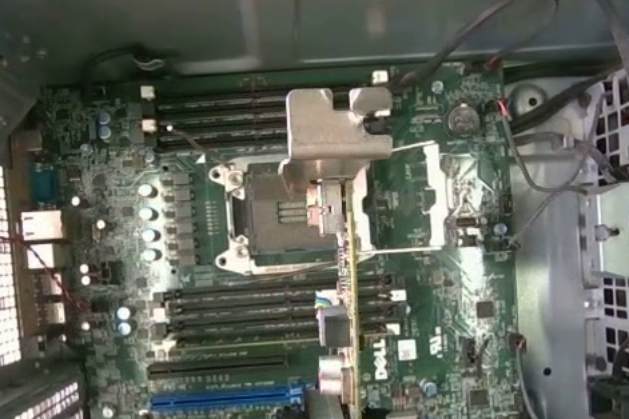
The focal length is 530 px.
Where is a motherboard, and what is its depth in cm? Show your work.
Position in the image: (199, 266)
Endpoints: (70, 289), (513, 270)
Size in pixels = sqrt((513 - 70)**2 + (289 - 270)**2) = 443 px
Real size ~ 28.6 cm
Depth = focal length * real size / size in pixels = 530 * 28.6 / 443 = 34.2 cm
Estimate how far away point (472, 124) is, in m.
0.333
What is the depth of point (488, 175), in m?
0.341
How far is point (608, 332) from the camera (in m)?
0.349
